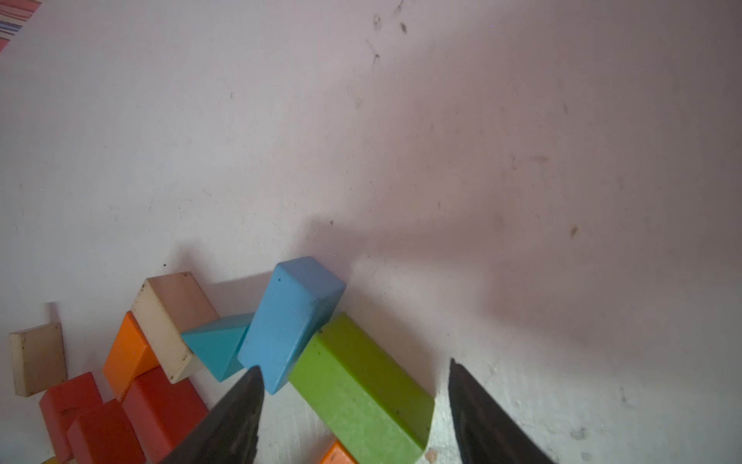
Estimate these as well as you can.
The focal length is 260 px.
Query: What's the lateral misalignment of the orange brick seen at (130, 360) relative to the jaws, in millimeters? Roughly is fine. Just the number. Positive means right.
Result: -162
Query: What lateral offset separates the red brick seen at (163, 406) from the gripper's fingertips, in millimeters? Roughly is fine. Just the number. Positive means right.
Result: -138
Query: Do I correct left or right to get aligned with the light blue block seen at (305, 290)?
Result: left
Query: What distance lies between the green brick seen at (367, 398) and the tips of the gripper, in millimeters? Roughly is fine. Just the number.
Result: 24
